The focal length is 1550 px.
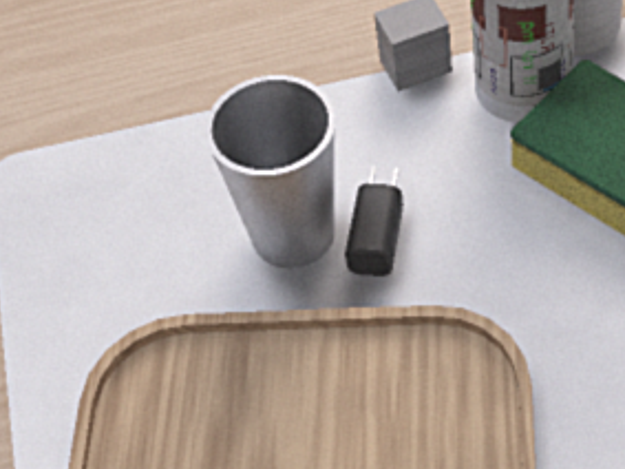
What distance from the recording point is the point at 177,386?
811mm

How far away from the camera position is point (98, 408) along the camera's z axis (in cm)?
81.0

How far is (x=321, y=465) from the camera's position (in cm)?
77.5

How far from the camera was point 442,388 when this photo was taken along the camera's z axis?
0.791 m

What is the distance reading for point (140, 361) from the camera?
0.823 m

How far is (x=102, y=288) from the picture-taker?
85.6 centimetres
